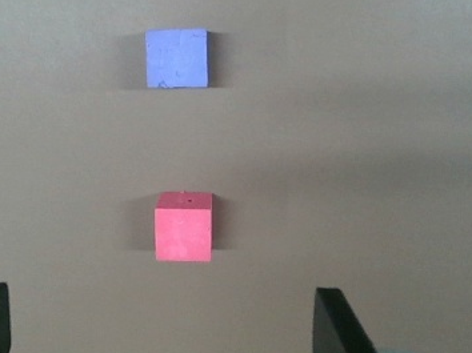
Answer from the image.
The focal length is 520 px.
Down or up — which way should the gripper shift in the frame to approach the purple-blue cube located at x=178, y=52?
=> Up
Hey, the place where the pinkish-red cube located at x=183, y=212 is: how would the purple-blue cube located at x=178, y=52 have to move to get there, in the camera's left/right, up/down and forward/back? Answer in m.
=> Right: 0.005 m, down: 0.167 m, forward: 0.027 m
